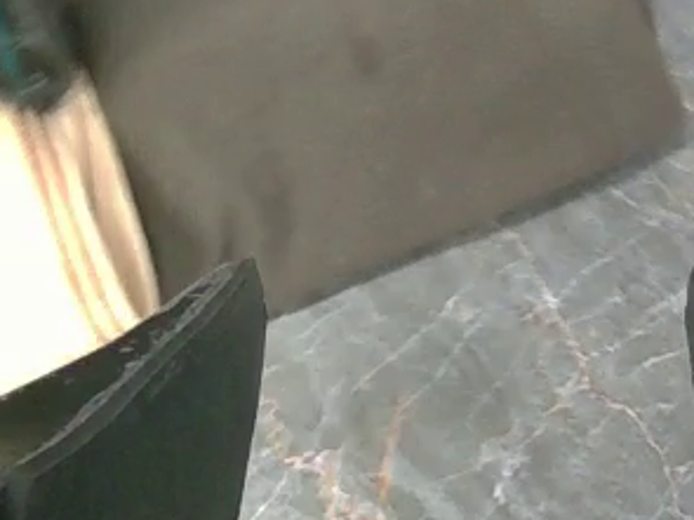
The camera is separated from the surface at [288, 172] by 22.9 centimetres.
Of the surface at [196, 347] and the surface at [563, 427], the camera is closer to the surface at [196, 347].
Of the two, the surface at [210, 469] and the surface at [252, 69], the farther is the surface at [252, 69].
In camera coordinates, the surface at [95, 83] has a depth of 23.1 centimetres.
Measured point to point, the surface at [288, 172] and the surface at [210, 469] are 11.3 centimetres apart.
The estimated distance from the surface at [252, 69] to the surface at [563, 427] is 10.5 centimetres.
